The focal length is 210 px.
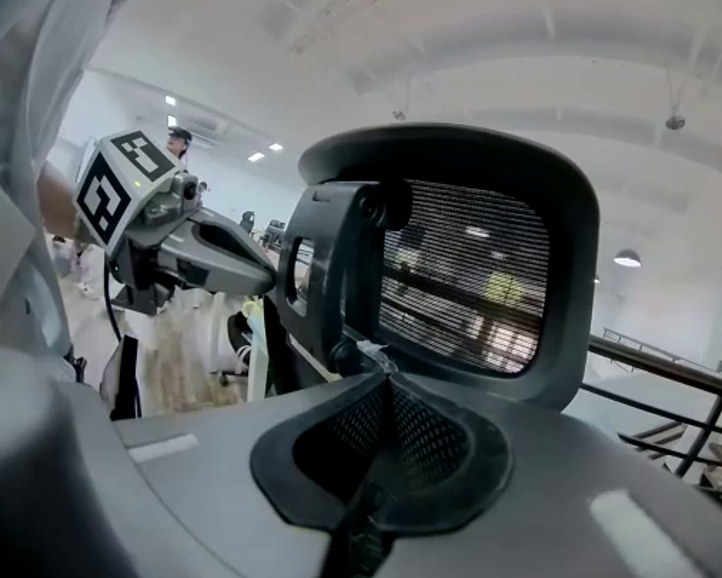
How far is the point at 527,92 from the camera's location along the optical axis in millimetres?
1630

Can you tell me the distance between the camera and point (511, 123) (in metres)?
2.24

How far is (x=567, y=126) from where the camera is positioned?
5.642ft

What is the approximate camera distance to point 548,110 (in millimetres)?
1692

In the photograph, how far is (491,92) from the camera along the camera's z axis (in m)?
1.89

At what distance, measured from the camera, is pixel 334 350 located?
0.13 m

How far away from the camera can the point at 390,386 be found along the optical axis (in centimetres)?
10.1

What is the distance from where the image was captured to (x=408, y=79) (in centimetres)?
208.3
